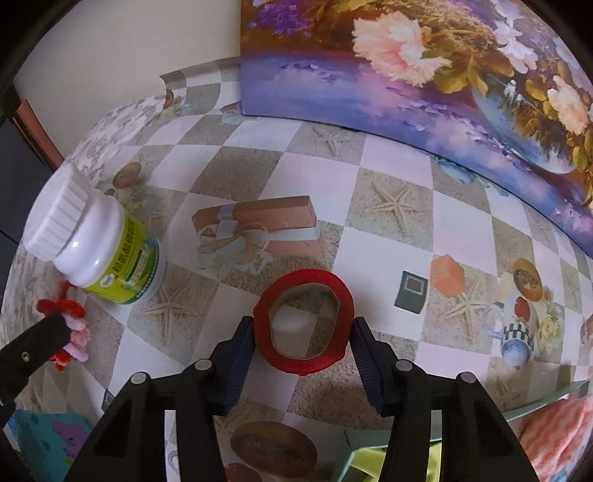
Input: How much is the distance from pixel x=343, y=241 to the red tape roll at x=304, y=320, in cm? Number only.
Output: 5.7
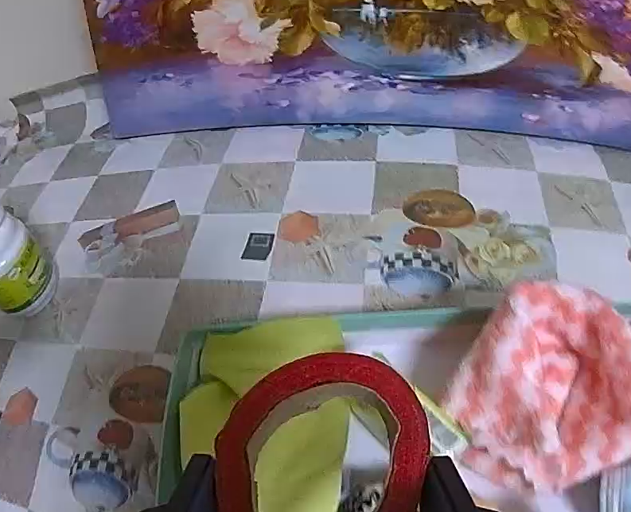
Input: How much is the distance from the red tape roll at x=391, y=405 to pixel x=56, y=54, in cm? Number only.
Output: 61.7
